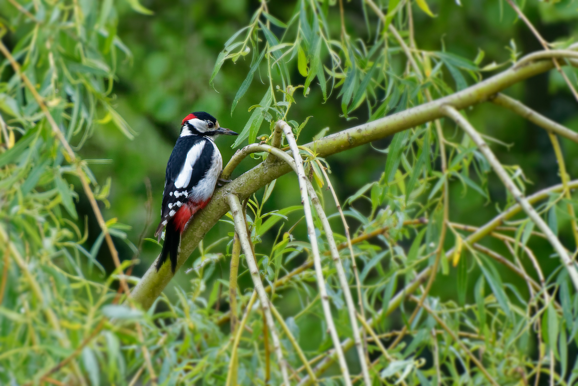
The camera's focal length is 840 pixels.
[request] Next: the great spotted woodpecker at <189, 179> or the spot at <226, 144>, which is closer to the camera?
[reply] The great spotted woodpecker at <189, 179>.
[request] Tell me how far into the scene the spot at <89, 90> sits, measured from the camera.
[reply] Approximately 61.7 centimeters.
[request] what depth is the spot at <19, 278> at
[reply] Somewhere near 57.6 centimeters.
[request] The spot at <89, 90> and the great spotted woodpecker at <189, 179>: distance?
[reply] They're about 43.8 centimeters apart.
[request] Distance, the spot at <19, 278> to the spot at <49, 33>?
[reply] Estimated: 17.2 centimeters.
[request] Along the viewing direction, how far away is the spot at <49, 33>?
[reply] About 58.8 centimeters.
